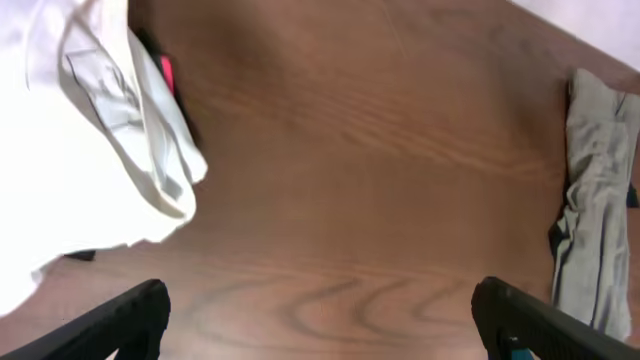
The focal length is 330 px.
I want to know how far point column 544, row 210 is from the camera. Measure in m. 0.625
Let me check the distance from point column 222, row 62 to point column 579, row 333. Measure in m. 0.397
I want the one farther from the camera, point column 450, row 150 or point column 222, row 62. point column 450, row 150
